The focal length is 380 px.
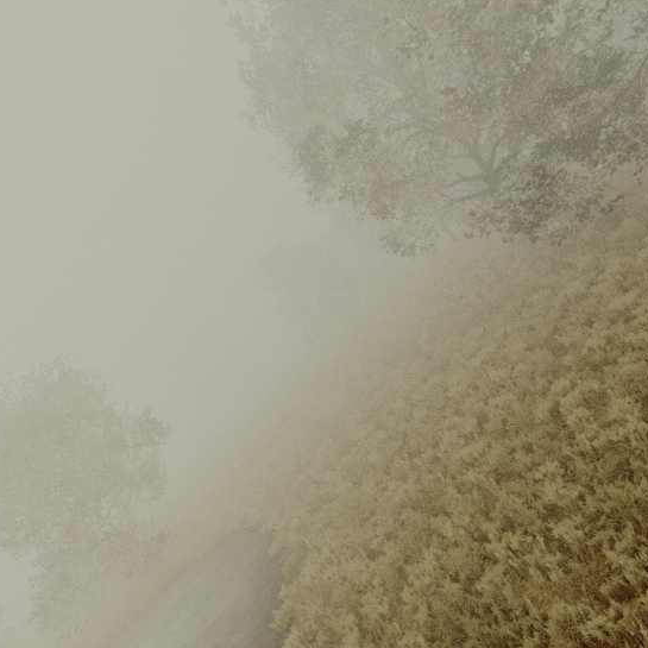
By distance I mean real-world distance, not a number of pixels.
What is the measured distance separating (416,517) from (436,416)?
3.82m

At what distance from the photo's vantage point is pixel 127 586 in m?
18.7

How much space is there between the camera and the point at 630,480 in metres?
5.00

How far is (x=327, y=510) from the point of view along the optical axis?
10362 mm

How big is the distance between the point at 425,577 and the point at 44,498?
16.2 meters

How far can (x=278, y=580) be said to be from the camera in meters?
10.1

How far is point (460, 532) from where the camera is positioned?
20.4 feet

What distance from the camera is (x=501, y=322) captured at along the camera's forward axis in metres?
12.8

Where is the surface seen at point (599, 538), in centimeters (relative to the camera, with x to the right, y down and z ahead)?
(369, 287, 495)

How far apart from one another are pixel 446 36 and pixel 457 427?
17.4m

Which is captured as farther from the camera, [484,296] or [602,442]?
[484,296]

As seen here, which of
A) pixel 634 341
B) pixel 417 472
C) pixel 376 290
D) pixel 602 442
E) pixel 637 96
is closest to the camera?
pixel 602 442

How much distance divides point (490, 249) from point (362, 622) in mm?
19939

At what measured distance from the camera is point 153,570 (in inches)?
680

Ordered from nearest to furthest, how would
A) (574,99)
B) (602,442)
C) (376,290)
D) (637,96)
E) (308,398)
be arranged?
(602,442), (574,99), (637,96), (308,398), (376,290)

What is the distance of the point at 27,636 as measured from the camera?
25.6 metres

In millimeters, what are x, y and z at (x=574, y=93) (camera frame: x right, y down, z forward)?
(7620, -6968, 11632)

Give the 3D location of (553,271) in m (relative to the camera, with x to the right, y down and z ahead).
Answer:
(8.46, -1.89, 13.94)

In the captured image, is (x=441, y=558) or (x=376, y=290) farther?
(x=376, y=290)

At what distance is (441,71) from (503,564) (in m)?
21.0

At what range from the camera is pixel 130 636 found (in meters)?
14.5

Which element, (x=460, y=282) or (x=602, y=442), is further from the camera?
(x=460, y=282)
